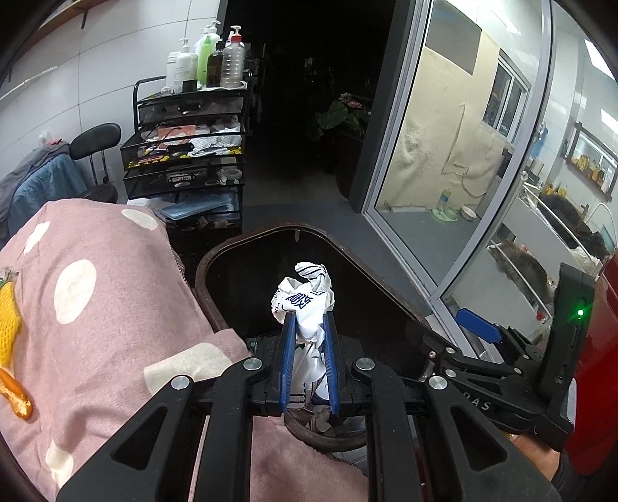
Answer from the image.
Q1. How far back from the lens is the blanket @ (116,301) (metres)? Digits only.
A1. 0.153

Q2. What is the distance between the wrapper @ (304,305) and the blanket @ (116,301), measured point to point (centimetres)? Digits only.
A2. 16.9

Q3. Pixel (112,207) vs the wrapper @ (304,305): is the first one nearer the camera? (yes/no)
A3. no

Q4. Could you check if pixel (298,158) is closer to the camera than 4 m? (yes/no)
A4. yes

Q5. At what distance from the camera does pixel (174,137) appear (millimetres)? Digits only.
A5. 463

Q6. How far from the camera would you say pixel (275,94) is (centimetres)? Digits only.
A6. 276.0

